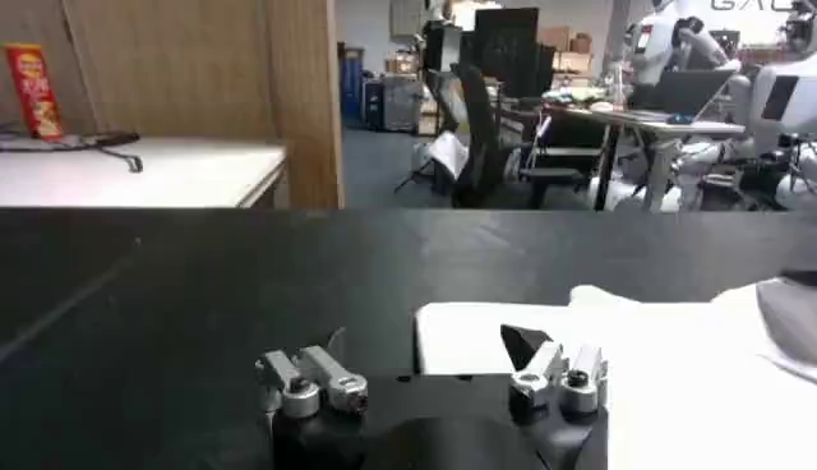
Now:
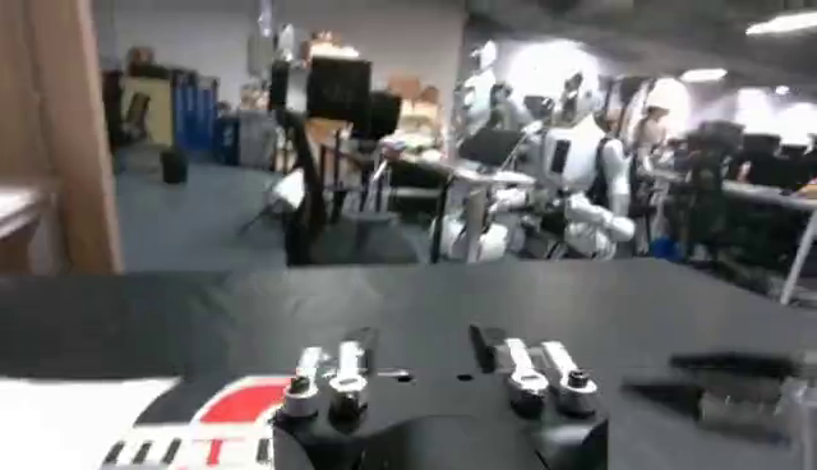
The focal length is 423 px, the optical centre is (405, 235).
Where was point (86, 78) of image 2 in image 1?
[324, 44]
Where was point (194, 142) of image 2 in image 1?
[345, 109]
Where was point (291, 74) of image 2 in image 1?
[446, 33]
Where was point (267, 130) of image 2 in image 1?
[412, 94]
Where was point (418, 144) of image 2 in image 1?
[587, 96]
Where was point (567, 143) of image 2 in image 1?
[792, 81]
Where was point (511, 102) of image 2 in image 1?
[701, 39]
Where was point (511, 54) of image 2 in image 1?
out of view
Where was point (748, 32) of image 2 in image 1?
out of view
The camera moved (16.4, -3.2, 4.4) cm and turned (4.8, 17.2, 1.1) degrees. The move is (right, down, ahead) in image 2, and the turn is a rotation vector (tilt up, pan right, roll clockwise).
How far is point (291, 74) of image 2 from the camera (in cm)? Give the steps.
In image 1: (446, 33)
Lens distortion: small
Without the rotation = (446, 33) rotated by (-4.8, -17.2, -1.1) degrees = (315, 73)
Disparity in x = 315 - 291 = 24 px
Pixels from centre = 315 - 405 = -90 px
Depth = (focal length × move right - pixels from centre × move ahead) / disparity = (423 × 16.4 - (-90) × 4.4) / 24 = (6937.2 - (-396)) / 24 = 7333.2 / 24 = 305.6 cm
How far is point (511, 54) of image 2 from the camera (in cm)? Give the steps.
In image 1: out of view, so can't triangulate
Estimated depth ≈ 682.5 cm
